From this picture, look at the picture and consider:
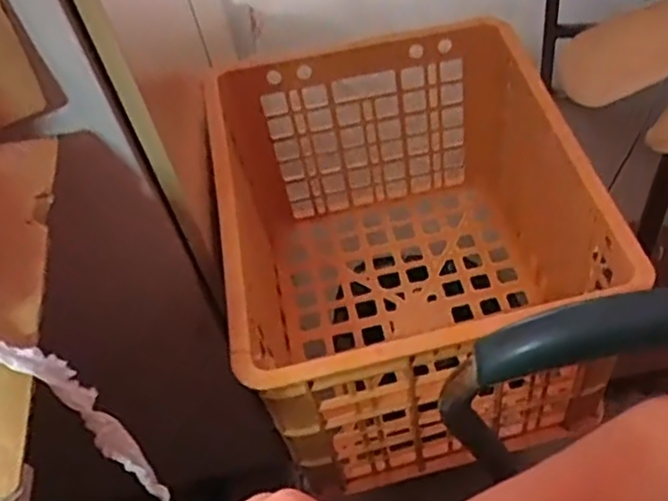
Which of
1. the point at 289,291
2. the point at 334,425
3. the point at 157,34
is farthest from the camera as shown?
the point at 289,291

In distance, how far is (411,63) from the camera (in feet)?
2.937

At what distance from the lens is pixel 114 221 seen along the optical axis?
0.784 meters

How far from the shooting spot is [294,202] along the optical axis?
1050 millimetres

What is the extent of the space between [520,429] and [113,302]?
1.636ft

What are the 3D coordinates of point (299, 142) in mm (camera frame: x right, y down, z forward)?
(-43, -145, 973)

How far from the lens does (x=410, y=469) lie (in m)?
0.790

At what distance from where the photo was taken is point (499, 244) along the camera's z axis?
3.301 ft

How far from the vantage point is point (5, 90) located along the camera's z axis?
1.592ft

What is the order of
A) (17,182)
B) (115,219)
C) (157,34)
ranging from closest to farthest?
1. (17,182)
2. (115,219)
3. (157,34)

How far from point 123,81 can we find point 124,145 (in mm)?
48

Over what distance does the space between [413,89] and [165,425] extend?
0.552 metres

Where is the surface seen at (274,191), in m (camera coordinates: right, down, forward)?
(-0.077, -0.081, 0.991)

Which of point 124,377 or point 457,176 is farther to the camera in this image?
point 457,176

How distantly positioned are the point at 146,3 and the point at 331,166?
1.016 feet

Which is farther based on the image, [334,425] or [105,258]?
[105,258]

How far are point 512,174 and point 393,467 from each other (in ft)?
1.552

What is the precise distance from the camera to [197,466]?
1018 mm

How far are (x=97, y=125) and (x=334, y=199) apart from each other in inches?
21.44

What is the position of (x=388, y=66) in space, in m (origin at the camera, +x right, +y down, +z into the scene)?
(0.072, -0.232, 0.897)

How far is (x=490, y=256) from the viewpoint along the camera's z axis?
100.4 cm

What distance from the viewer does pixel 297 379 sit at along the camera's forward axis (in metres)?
0.589

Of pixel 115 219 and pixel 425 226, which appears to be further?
pixel 425 226
